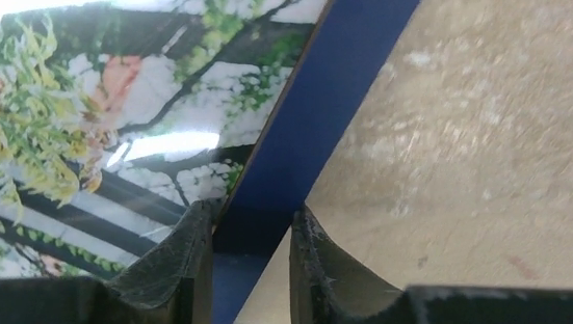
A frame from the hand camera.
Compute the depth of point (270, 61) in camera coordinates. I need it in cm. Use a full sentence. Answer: The depth of point (270, 61) is 13 cm.
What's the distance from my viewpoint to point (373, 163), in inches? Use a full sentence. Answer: In this image, the depth of point (373, 163) is roughly 6 in.
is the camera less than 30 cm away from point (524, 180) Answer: yes
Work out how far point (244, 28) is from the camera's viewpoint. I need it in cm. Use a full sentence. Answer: Point (244, 28) sits 13 cm from the camera.
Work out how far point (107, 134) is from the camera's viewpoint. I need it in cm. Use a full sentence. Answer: Point (107, 134) appears at a camera distance of 14 cm.
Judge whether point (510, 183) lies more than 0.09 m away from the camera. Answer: yes
